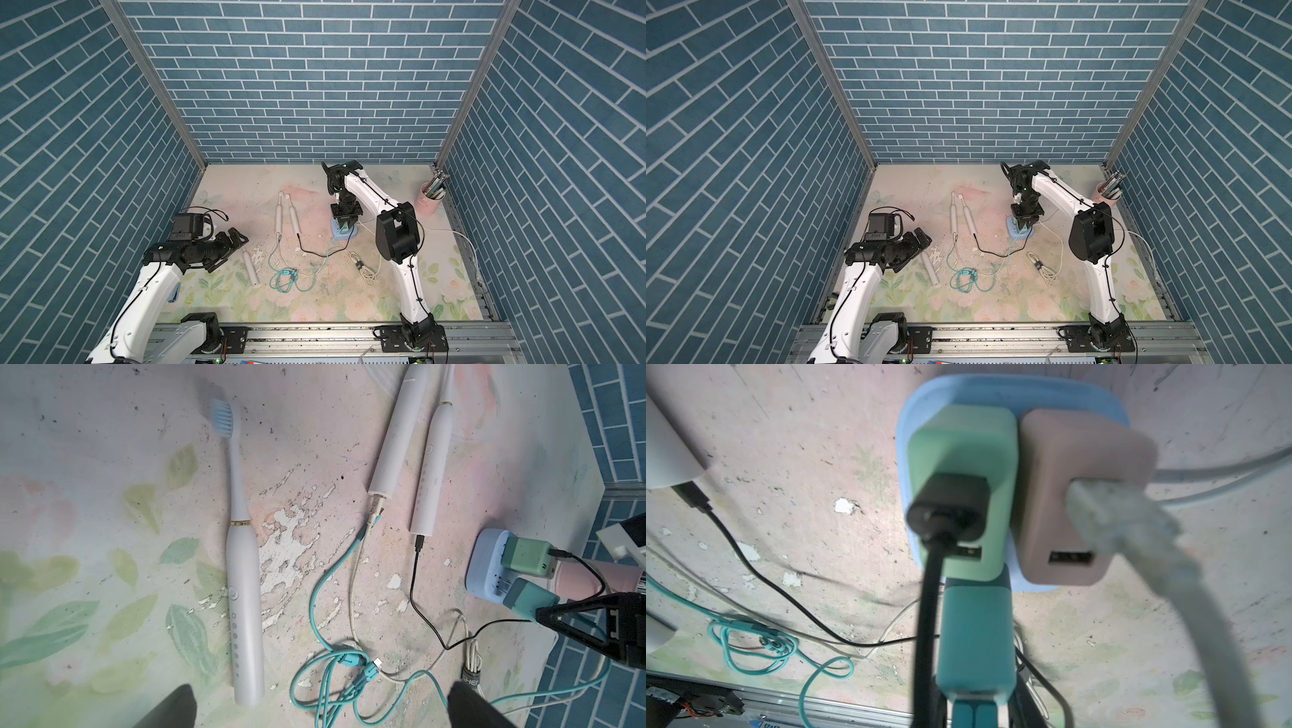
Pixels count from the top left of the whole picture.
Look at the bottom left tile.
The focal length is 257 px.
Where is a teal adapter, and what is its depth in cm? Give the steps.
Location: (531, 601)
Edges: (523, 617), (538, 586)
Span in pixels = sqrt((538 - 523)^2 + (617 - 586)^2) = 34 px
True span: about 4.1 cm
Distance from the camera = focal length * true span / span in pixels = 257 * 4.1 / 34 = 31.0 cm
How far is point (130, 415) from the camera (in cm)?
15.7
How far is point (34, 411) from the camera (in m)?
0.137
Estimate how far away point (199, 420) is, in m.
0.177
